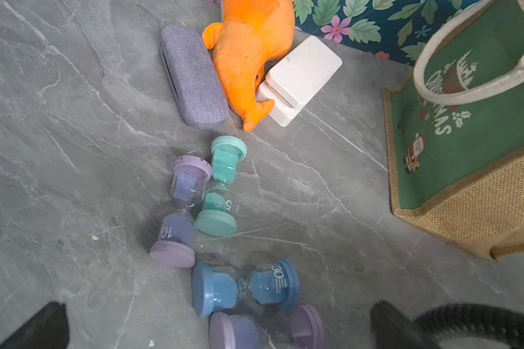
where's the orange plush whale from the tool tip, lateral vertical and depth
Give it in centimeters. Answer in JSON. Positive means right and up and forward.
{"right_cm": 3.9, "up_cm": 1.4, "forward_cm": 37.0}
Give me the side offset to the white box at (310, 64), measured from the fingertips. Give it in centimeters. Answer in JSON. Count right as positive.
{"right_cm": 12.7}
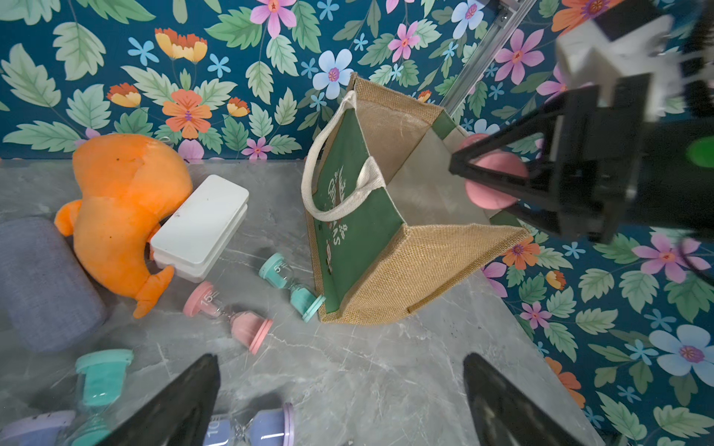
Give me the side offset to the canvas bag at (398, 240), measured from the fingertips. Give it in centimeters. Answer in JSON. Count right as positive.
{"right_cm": 4.9}
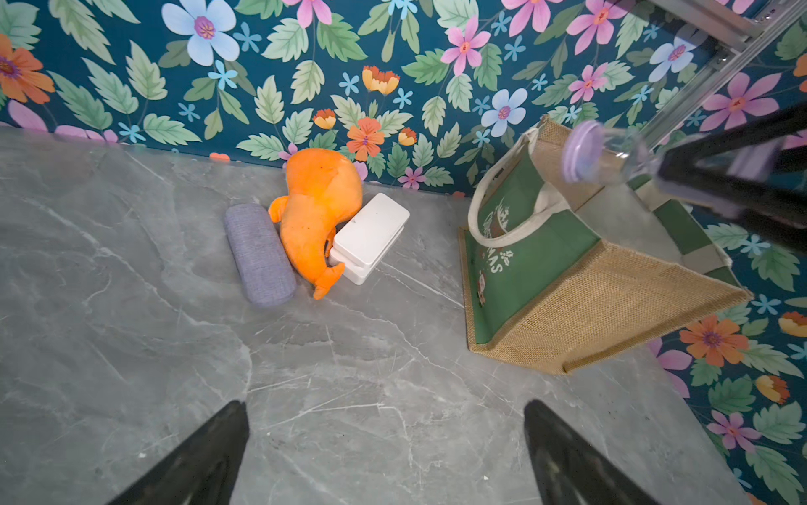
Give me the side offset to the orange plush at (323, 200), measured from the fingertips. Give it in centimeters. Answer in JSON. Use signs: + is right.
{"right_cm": -9.5}
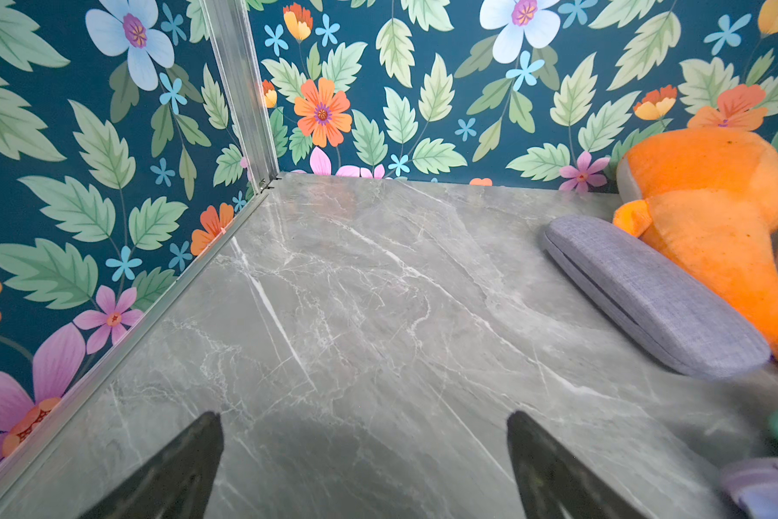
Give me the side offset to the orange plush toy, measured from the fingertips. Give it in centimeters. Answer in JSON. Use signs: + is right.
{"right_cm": 28.9}
